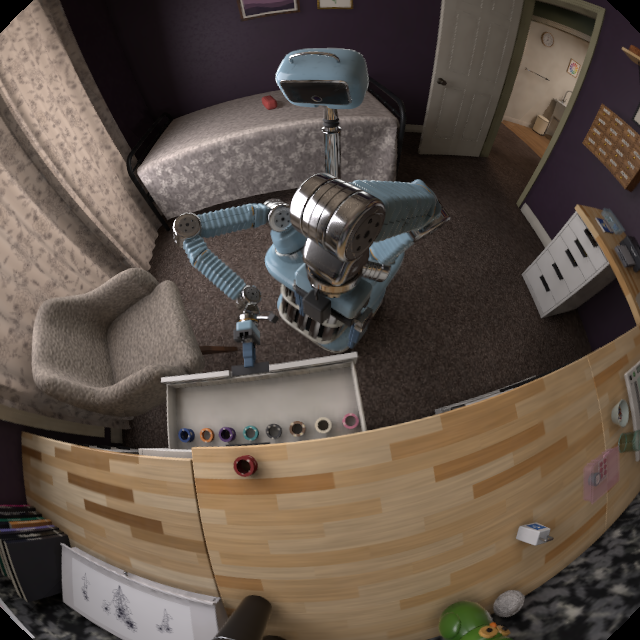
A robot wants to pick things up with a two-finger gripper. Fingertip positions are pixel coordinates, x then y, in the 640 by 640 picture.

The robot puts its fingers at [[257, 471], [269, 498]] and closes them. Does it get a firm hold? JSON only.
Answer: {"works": false, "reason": "finger_hits_object"}

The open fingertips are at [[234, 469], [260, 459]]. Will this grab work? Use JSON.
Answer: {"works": true}

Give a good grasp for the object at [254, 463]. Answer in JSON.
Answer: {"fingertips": [[241, 451], [253, 478]]}

